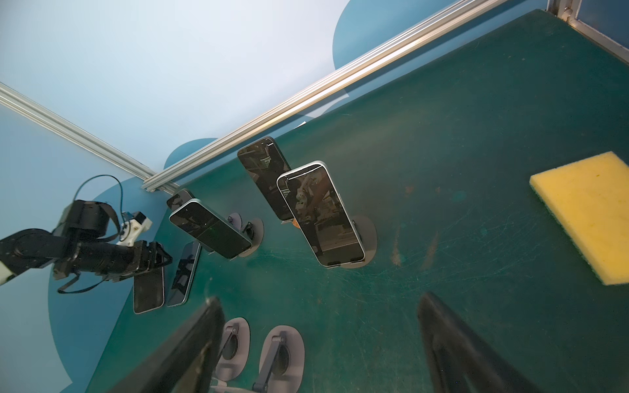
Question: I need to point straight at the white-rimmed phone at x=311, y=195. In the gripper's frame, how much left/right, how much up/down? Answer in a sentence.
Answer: The in-plane displacement from the gripper axis to the white-rimmed phone at x=311, y=195 amounts to 0.1 inches to the left and 2.1 inches down.

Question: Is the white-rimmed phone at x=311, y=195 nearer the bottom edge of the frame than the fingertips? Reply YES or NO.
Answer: NO.

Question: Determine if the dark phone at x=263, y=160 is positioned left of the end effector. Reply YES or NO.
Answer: YES

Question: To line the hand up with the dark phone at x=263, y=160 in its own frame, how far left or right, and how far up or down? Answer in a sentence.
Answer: Aligning the claw with the dark phone at x=263, y=160 in gripper coordinates takes 3.2 inches to the left and 1.8 inches down.

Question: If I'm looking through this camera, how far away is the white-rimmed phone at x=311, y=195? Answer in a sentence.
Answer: The camera is 11.0 inches from the white-rimmed phone at x=311, y=195.

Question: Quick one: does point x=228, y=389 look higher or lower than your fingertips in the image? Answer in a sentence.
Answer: Point x=228, y=389 is lower in the image.

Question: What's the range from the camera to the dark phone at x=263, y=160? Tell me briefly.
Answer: 13.9 inches or so.

